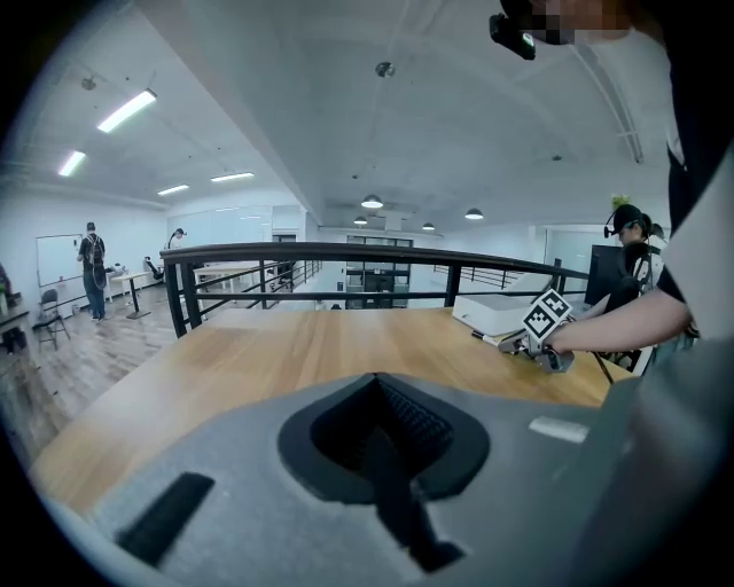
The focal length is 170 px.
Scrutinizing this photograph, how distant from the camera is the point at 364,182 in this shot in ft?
16.847

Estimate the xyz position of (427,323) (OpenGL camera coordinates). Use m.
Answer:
(0.187, -0.119, -0.584)

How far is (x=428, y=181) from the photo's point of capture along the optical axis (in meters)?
4.758

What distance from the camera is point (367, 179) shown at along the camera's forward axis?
491.0 cm

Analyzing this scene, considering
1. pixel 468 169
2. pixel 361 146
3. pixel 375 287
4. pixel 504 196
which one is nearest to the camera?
pixel 361 146

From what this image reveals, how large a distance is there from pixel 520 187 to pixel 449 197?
2561 millimetres

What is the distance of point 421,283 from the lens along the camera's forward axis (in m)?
7.373

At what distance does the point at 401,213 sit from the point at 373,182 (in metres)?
1.876

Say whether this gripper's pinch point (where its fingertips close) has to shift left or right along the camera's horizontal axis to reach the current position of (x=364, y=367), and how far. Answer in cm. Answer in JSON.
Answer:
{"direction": "left", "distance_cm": 2.8}

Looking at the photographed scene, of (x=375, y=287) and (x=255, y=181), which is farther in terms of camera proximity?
(x=375, y=287)

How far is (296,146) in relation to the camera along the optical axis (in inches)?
82.12

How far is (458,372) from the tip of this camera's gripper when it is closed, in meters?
0.298

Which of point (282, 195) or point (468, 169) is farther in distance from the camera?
point (282, 195)

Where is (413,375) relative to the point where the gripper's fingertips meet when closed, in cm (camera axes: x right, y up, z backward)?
(7.1, -11.8, -21.0)

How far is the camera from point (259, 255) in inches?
26.38

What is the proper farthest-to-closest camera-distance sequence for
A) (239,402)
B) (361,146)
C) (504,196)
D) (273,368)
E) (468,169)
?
(504,196) > (468,169) > (361,146) > (273,368) > (239,402)

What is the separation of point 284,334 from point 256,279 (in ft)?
7.436

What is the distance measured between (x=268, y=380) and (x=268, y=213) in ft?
18.651

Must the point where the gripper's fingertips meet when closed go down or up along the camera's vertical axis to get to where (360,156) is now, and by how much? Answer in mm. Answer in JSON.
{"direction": "up", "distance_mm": 3396}

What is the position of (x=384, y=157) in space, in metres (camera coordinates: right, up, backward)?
(0.277, 3.326, -3.718)

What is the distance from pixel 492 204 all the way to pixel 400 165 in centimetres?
336.5

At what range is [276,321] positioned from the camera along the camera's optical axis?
0.531 m

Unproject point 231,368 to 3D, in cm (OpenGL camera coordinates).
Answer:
(-29.4, -16.3, -28.0)

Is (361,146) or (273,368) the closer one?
(273,368)

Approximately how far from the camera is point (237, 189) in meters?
4.090

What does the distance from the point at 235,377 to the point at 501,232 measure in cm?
688.4

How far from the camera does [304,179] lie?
3.023m
